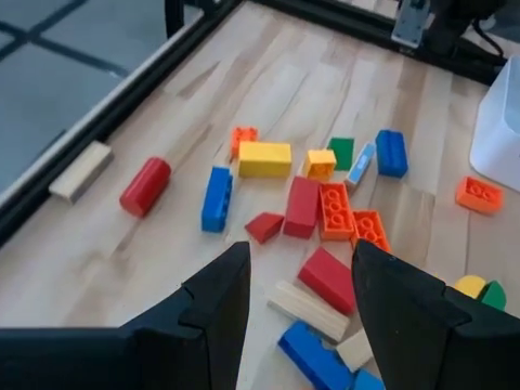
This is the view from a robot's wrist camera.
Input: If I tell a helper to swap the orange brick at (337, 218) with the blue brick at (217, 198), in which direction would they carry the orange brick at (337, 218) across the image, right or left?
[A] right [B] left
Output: [B]
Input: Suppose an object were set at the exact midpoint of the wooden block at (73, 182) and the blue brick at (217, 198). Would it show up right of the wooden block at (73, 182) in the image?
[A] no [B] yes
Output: [B]
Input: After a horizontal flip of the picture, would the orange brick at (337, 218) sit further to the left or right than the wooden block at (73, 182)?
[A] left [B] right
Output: [A]
